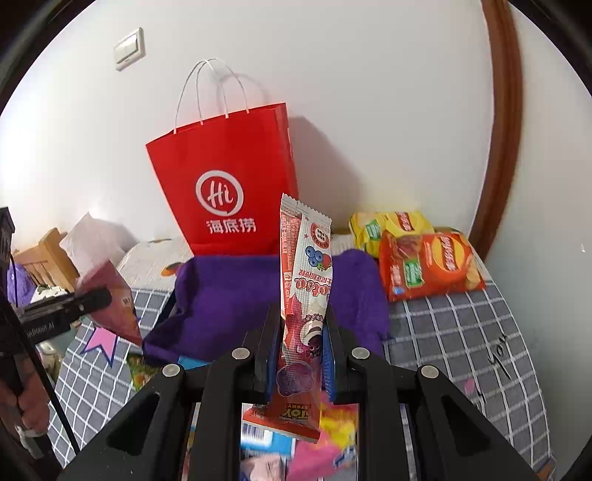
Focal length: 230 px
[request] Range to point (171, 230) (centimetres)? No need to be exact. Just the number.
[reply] 54
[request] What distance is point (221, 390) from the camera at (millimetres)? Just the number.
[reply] 58
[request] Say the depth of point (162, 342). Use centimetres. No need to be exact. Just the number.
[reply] 28
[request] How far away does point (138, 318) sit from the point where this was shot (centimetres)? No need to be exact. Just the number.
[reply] 35
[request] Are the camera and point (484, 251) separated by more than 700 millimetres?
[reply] no
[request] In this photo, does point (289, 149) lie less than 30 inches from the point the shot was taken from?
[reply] yes
